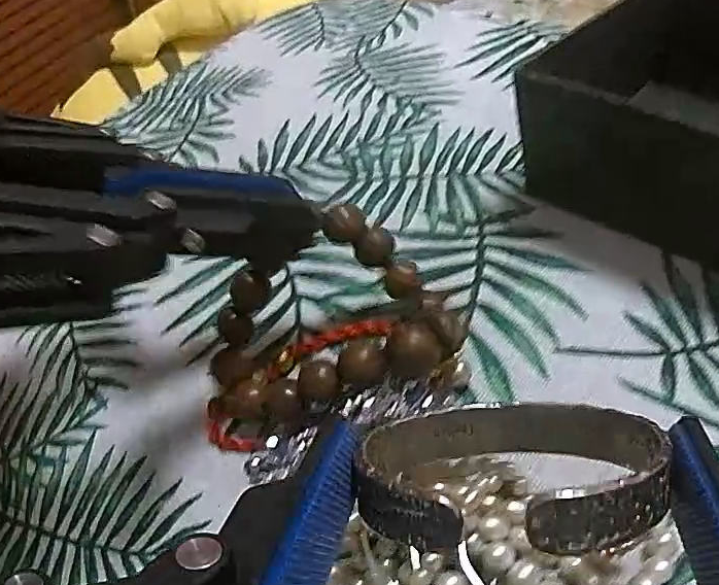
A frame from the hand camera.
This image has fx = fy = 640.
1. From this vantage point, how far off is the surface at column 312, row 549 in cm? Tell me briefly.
Maybe 9.3 cm.
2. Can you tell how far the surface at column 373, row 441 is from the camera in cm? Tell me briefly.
Its depth is about 12.4 cm.
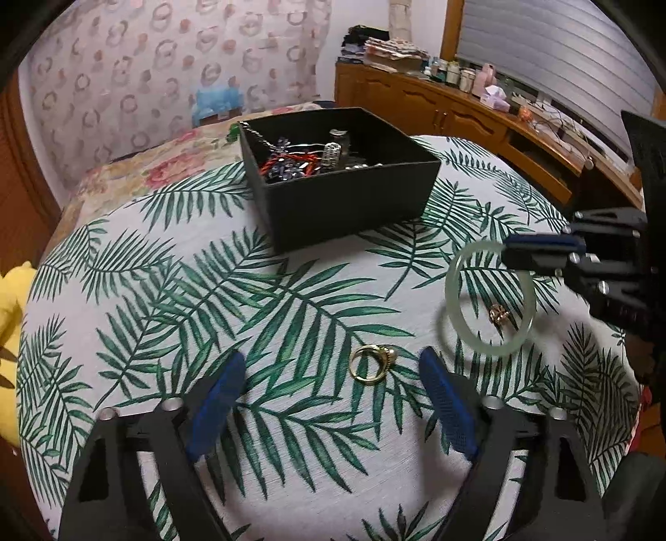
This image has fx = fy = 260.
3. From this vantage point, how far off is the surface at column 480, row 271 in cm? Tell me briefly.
Maybe 17.7 cm.
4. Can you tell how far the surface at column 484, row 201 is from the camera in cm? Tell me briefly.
Its depth is about 23.5 cm.
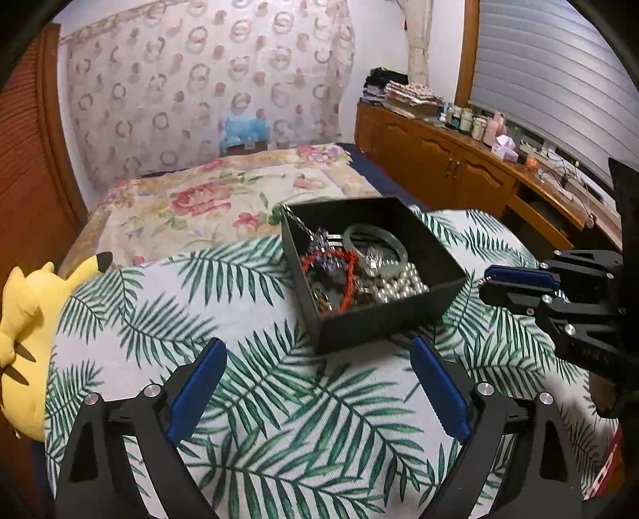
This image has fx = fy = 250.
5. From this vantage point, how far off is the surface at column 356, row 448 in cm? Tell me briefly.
Maybe 13.6 cm.
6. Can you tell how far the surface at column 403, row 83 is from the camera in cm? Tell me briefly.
Its depth is about 145.0 cm.
